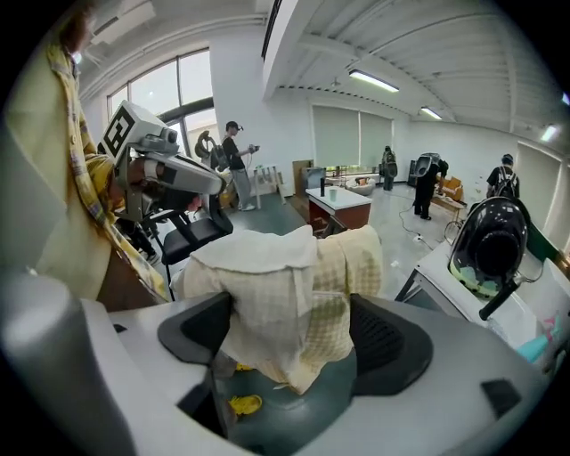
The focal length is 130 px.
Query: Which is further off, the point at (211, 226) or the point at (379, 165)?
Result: The point at (379, 165).
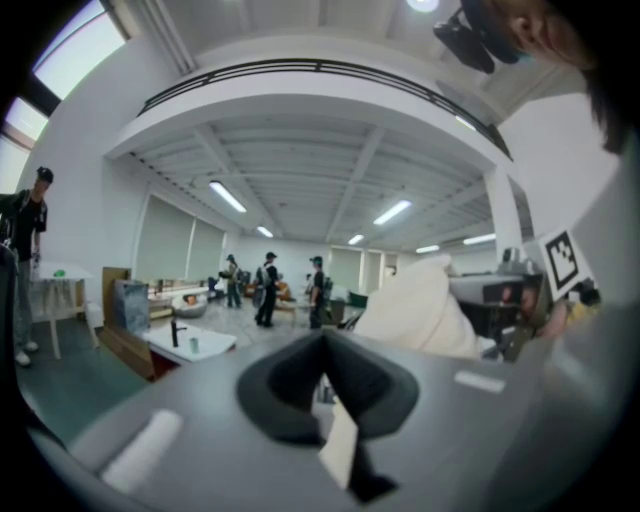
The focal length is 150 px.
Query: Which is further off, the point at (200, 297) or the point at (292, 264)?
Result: The point at (292, 264).
